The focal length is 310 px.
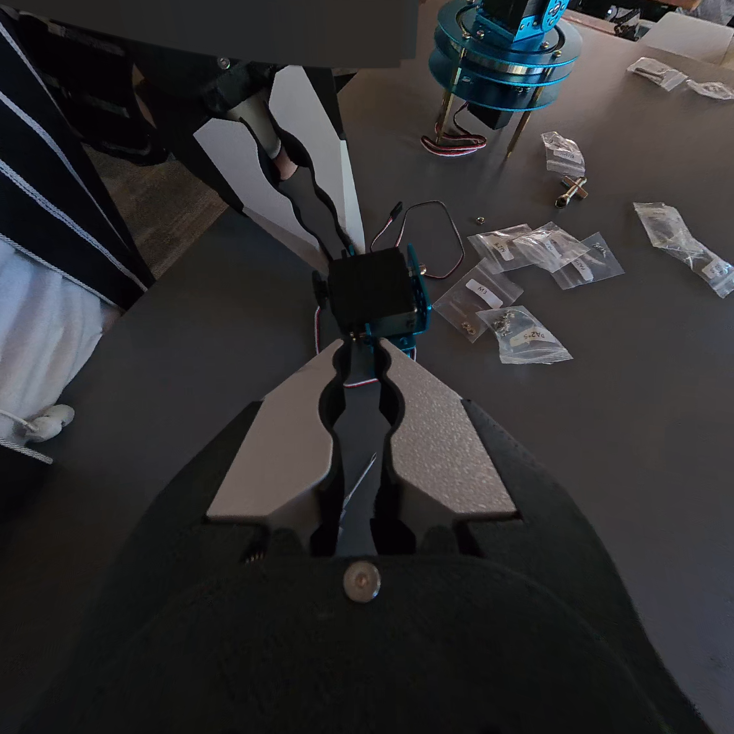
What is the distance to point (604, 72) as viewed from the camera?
394mm

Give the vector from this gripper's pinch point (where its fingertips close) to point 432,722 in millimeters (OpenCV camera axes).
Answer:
(10, 56, -116)

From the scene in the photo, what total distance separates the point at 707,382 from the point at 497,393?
15.3 centimetres

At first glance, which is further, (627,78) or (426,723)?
(627,78)

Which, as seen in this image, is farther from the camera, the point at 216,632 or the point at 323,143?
the point at 323,143

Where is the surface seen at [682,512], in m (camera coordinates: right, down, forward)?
(0.180, 0.083, 0.176)

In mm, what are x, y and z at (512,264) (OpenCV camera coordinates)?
(114, -81, 243)

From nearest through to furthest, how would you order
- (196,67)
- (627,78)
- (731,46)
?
(196,67)
(627,78)
(731,46)

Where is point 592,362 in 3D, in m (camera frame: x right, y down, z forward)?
(0.156, -0.003, 0.213)

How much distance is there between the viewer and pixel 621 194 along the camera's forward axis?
0.292 m

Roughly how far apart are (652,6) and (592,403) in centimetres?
258.1

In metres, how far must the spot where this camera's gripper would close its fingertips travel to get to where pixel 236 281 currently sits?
0.121

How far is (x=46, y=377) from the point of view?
0.166m

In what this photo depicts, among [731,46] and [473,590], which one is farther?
[731,46]

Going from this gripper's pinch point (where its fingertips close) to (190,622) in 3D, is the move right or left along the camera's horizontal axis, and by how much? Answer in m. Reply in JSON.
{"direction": "left", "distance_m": 0.025}

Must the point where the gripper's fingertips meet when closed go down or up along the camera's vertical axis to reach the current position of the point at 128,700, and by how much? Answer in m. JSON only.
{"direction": "down", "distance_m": 0.055}

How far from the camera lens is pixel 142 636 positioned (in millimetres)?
44

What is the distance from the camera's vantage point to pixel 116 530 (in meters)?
0.151

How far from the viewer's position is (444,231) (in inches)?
10.01

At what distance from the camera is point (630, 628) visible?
4.8 cm

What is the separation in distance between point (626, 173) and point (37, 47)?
481 millimetres

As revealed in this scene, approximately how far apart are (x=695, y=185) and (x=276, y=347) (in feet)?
1.425

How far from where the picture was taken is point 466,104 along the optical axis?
0.307m

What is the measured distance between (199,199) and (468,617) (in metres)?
2.063

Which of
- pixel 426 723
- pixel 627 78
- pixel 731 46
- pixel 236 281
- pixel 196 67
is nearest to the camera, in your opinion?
pixel 426 723

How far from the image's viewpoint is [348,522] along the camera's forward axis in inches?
6.32

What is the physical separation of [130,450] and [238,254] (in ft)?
0.479
